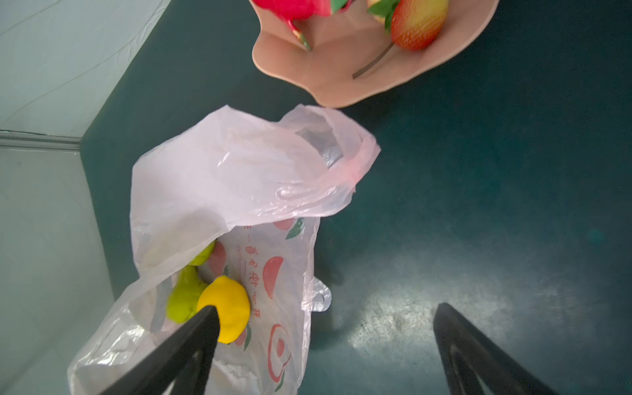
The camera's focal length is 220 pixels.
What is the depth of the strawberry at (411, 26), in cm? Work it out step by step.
Actual size ≈ 3.6 cm
Opposite edges: (391, 26), (443, 26)
Size in the image = 443 - 391 = 52 px
Distance = focal length × actual size / size in the image = 220 × 3.6 / 52 = 15.2 cm
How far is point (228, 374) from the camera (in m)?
0.327
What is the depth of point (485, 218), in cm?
19.4
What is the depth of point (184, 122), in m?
0.398
